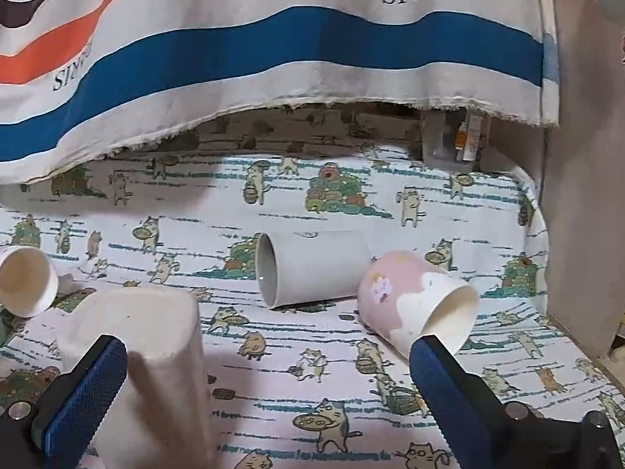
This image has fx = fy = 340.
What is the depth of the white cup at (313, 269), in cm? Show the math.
Actual span ≈ 7.2 cm
Opposite edges: (312, 232), (314, 301)
Span in pixels = √((314 − 312)² + (301 − 232)²) = 69 px
Depth = focal length × actual span / span in pixels = 340 × 7.2 / 69 = 35.5 cm
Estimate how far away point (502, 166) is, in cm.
40.4
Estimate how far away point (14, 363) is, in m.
0.229
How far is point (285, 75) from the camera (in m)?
0.329
